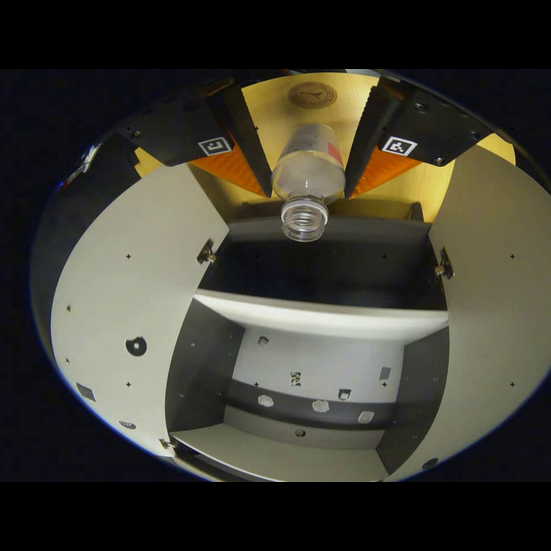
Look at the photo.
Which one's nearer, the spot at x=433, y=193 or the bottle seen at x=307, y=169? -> bottle seen at x=307, y=169
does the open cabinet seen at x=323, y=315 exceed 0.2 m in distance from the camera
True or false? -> true
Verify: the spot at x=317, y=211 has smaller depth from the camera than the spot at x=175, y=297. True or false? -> true
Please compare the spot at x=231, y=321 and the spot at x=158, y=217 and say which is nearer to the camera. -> spot at x=158, y=217
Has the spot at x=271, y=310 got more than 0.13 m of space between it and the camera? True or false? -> true
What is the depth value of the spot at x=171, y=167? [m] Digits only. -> 0.224
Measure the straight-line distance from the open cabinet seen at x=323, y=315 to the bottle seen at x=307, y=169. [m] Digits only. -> 0.223
